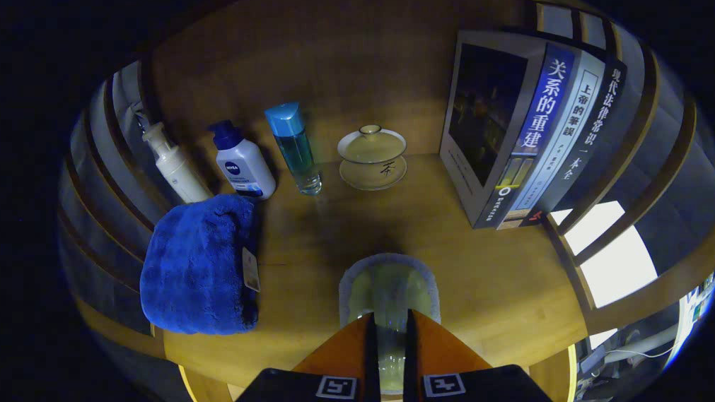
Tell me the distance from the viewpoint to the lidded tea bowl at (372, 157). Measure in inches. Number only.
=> 9
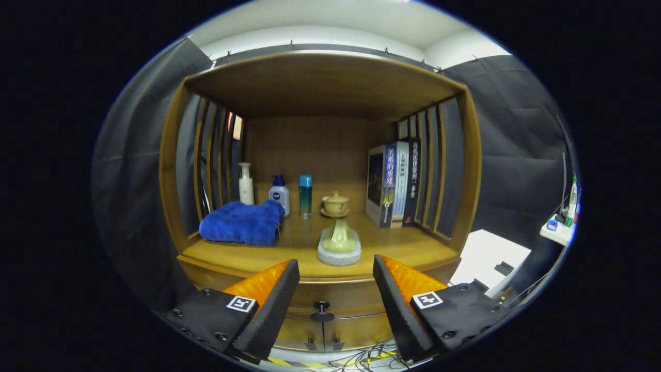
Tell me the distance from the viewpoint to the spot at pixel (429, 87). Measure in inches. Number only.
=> 9
